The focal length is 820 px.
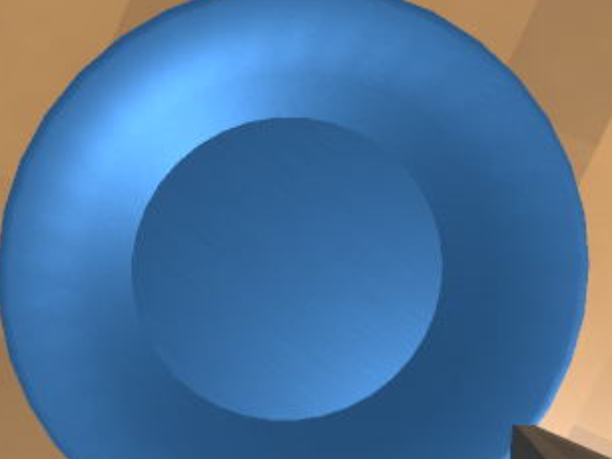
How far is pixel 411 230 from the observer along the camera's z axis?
9.92 inches

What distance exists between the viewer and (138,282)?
24.5cm

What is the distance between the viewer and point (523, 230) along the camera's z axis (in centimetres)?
24.5

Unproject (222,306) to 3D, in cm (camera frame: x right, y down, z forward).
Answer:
(-2.6, 2.4, 24.9)

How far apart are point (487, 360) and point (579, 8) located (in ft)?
0.348

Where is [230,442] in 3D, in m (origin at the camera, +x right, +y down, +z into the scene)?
(-0.024, 0.066, 0.253)

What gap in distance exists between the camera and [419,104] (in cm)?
23.8

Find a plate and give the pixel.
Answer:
[292, 268]

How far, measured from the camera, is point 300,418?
258 mm

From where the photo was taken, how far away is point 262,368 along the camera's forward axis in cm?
25.4

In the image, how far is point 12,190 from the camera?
0.219 m

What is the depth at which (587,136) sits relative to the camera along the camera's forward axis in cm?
25.7
